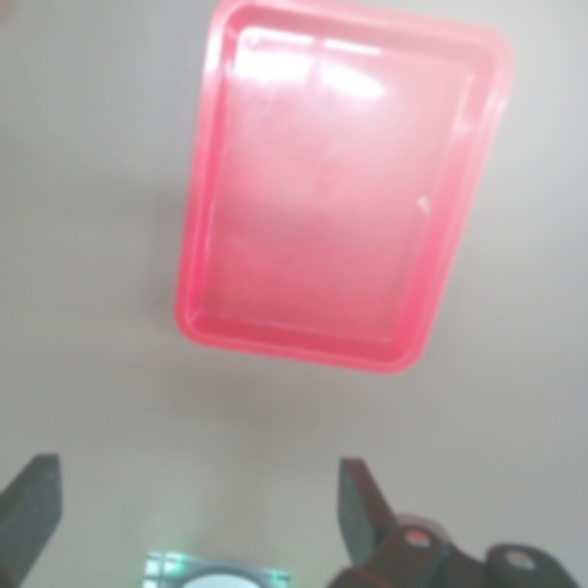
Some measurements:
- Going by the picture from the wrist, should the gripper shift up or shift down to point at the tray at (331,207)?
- Up.
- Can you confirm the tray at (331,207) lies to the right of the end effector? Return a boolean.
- True
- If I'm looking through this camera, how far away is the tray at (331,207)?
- 18.7 inches.
